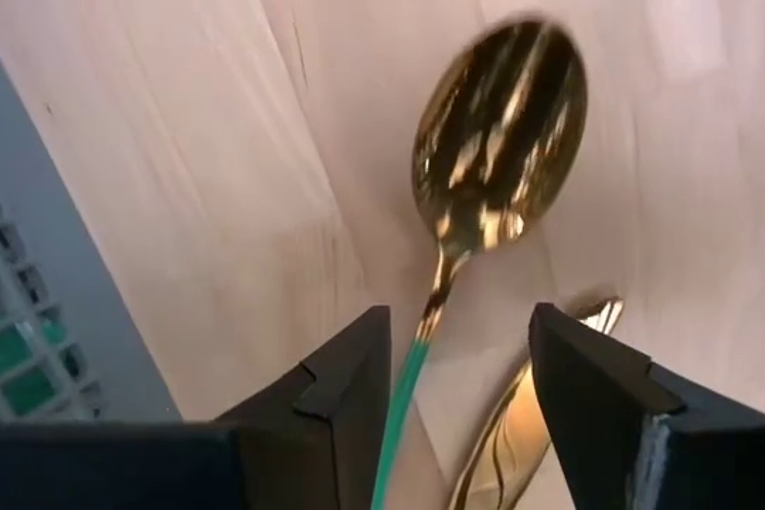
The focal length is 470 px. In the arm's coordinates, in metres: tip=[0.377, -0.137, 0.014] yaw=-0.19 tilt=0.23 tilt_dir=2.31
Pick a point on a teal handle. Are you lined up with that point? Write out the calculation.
Teal handle: at (412, 370)
Going straight down, the gripper lands at: (464, 307)
Gap right in the picture ≈ -0.014 m
Gap up in the picture ≈ -0.019 m
Picture right, in the arm's axes = (cos(yaw), sin(yaw)) = (cos(-0.19), sin(-0.19)) = (0.982, -0.189)
Picture up, in the arm's axes = (-sin(yaw), cos(yaw)) = (0.189, 0.982)
Move = gap right × picture right + gap up × picture up = -0.014 × (0.982, -0.189) + (-0.019) × (0.189, 0.982) = (-0.017, -0.016) m
Target = tip + move = (0.377, -0.137) + (-0.017, -0.016) = (0.360, -0.153) m
Length of the move = √((-0.017)² + (-0.016)²) = 0.023 m
Lined up (within 0.02 m)? 0.023 ≥ 0.02, so no
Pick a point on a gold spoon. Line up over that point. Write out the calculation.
Gold spoon: at (503, 121)
Going straight down, the gripper lands at: (464, 307)
Gap right in the picture ≈ 0.009 m
Gap up in the picture ≈ 0.049 m
Picture right, in the arm's axes = (cos(yaw), sin(yaw)) = (cos(-0.19), sin(-0.19)) = (0.982, -0.189)
Picture up, in the arm's axes = (-sin(yaw), cos(yaw)) = (0.189, 0.982)
Move = gap right × picture right + gap up × picture up = 0.009 × (0.982, -0.189) + 0.049 × (0.189, 0.982) = (0.018, 0.046) m
Target = tip + move = (0.377, -0.137) + (0.018, 0.046) = (0.395, -0.091) m
Length of the move = √(0.018² + 0.046²) = 0.049 m
Lined up before moving (within 0.02 m)? 0.049 ≥ 0.02, so no
